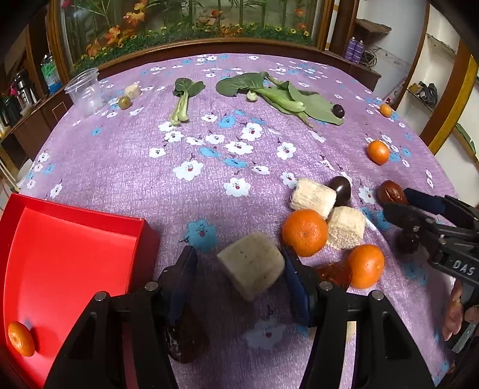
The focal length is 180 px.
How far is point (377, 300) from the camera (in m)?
0.06
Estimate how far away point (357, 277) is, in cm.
10.1
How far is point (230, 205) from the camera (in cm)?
14.9
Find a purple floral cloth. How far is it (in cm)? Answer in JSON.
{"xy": [179, 156], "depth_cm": 17.5}
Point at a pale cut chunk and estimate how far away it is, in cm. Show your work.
Pixel: (251, 265)
Endpoints: (230, 279), (278, 249)
Size in pixels = √((278 - 230)² + (279 - 249)²) = 57 px
True size ≈ 3.2 cm
Depth = focal length · true size / size in pixels = 180 · 3.2 / 57 = 10.1 cm
